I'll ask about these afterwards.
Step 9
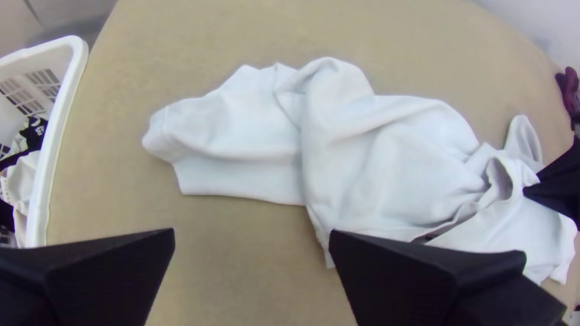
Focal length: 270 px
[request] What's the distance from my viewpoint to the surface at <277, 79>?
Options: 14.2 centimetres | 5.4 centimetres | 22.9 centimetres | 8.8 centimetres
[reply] 22.9 centimetres
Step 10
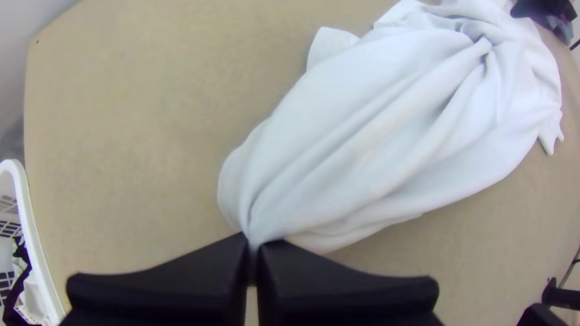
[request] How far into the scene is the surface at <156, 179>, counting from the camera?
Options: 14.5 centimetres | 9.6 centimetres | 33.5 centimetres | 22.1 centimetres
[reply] 22.1 centimetres
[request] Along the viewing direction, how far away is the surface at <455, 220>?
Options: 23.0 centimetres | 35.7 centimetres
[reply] 23.0 centimetres
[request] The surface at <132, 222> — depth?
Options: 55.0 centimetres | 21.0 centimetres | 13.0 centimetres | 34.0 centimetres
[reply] 21.0 centimetres
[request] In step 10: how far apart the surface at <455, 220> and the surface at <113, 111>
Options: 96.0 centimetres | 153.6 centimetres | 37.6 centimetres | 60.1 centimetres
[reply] 37.6 centimetres
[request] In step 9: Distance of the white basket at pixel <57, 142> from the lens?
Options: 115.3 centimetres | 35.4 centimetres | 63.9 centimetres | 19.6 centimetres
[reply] 19.6 centimetres
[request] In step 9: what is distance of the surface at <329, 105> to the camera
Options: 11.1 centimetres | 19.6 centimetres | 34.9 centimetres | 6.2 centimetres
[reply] 19.6 centimetres
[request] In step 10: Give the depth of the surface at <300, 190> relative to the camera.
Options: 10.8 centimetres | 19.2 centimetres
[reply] 10.8 centimetres
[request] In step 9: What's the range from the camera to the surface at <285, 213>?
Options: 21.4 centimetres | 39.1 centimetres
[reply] 21.4 centimetres
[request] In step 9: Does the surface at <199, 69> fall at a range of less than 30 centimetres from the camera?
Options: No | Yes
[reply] Yes
